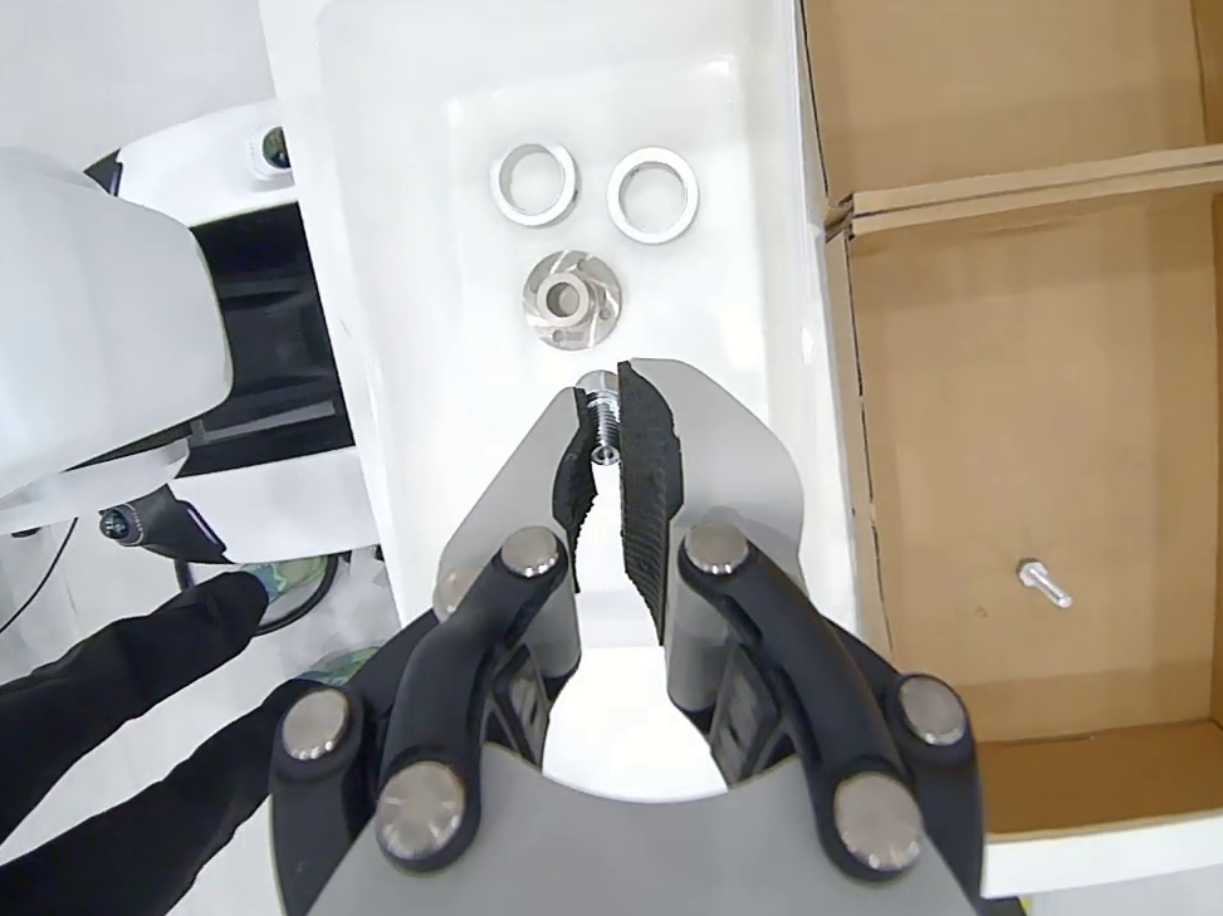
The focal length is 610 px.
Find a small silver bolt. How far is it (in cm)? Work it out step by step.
Location: (1031, 569)
Endpoints: (1020, 565), (1072, 599)
Span in the image = sqrt((1072 - 1020)**2 + (599 - 565)**2) = 62 px
True span ~ 3.5 cm
Distance from the camera = focal length * true span / span in the image = 610 * 3.5 / 62 = 34.4 cm
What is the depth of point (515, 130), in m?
0.33
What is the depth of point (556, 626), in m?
0.09
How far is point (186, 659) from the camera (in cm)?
93.8
